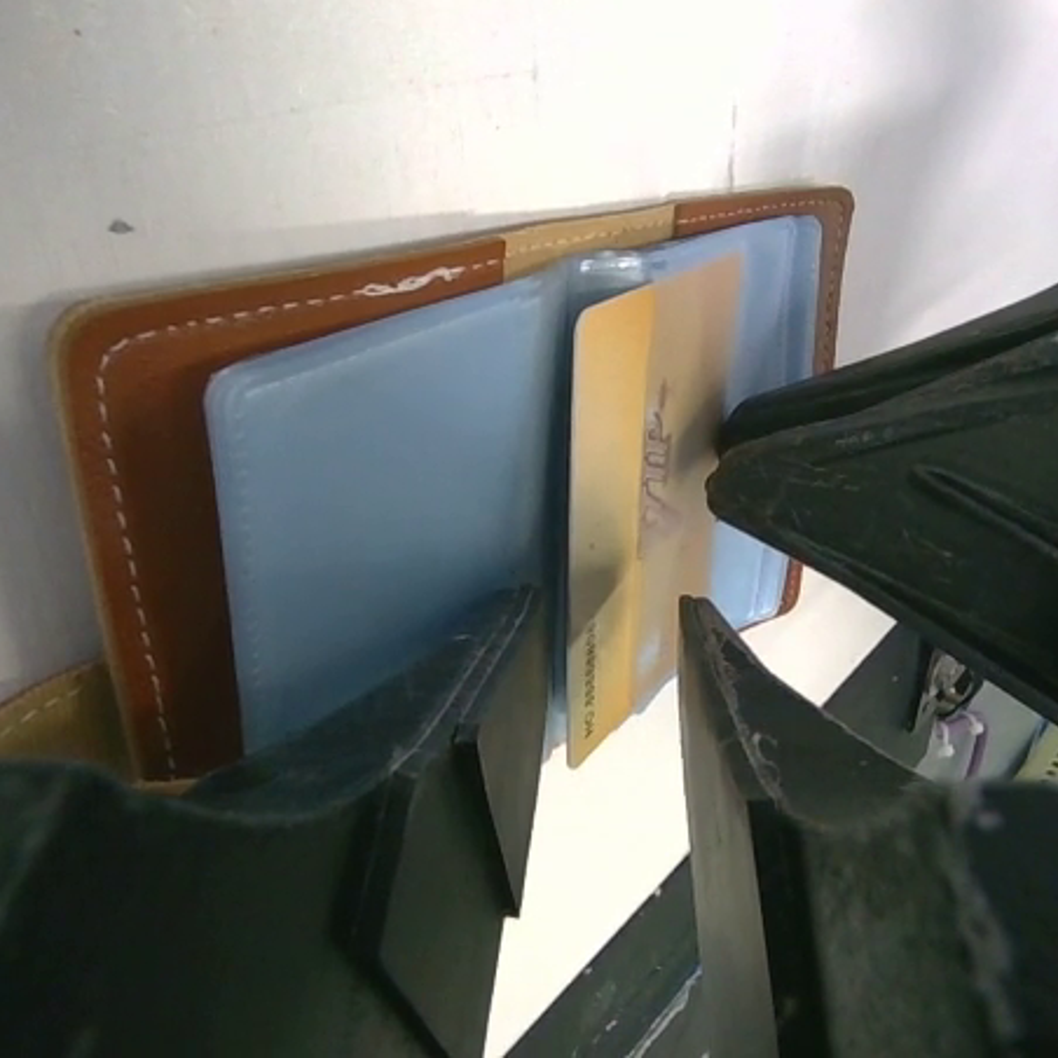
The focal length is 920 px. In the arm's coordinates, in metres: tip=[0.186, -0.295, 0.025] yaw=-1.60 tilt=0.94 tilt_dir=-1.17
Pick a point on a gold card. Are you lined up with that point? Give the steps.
Gold card: at (651, 345)
Going straight down, the gripper lands at: (579, 589)
Offset right in the picture ≈ 0.021 m
Offset up in the picture ≈ 0.037 m
Picture right, in the arm's axes = (cos(yaw), sin(yaw)) = (cos(-1.60), sin(-1.60)) = (-0.029, -1.000)
Picture up, in the arm's axes = (-sin(yaw), cos(yaw)) = (1.000, -0.029)
Move = offset right · picture right + offset up · picture up = 0.021 · (-0.029, -1.000) + 0.037 · (1.000, -0.029) = (0.036, -0.022) m
Goal = tip + move = (0.186, -0.295) + (0.036, -0.022) = (0.222, -0.317) m
Distance to move = √(0.036² + (-0.022)²) = 0.042 m
Lined up (within 0.02 m)? 0.042 ≥ 0.02, so no
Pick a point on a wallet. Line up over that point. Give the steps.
Wallet: at (230, 403)
Going straight down, the gripper lands at: (579, 589)
Offset right in the picture ≈ -0.051 m
Offset up in the picture ≈ 0.053 m
Picture right, in the arm's axes = (cos(yaw), sin(yaw)) = (cos(-1.60), sin(-1.60)) = (-0.029, -1.000)
Picture up, in the arm's axes = (-sin(yaw), cos(yaw)) = (1.000, -0.029)
Move = offset right · picture right + offset up · picture up = -0.051 · (-0.029, -1.000) + 0.053 · (1.000, -0.029) = (0.054, 0.049) m
Goal = tip + move = (0.186, -0.295) + (0.054, 0.049) = (0.240, -0.246) m
Distance to move = √(0.054² + 0.049²) = 0.073 m
Lined up before the move (within 0.02 m)? 0.073 ≥ 0.02, so no
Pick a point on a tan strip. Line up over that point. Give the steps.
Tan strip: at (530, 249)
Going straight down, the gripper lands at: (579, 589)
Offset right in the picture ≈ 0.000 m
Offset up in the picture ≈ 0.056 m
Picture right, in the arm's axes = (cos(yaw), sin(yaw)) = (cos(-1.60), sin(-1.60)) = (-0.029, -1.000)
Picture up, in the arm's axes = (-sin(yaw), cos(yaw)) = (1.000, -0.029)
Move = offset right · picture right + offset up · picture up = 0.000 · (-0.029, -1.000) + 0.056 · (1.000, -0.029) = (0.056, -0.002) m
Goal = tip + move = (0.186, -0.295) + (0.056, -0.002) = (0.242, -0.297) m
Distance to move = √(0.056² + (-0.002)²) = 0.056 m
Lined up before the move (within 0.02 m)? 0.056 ≥ 0.02, so no
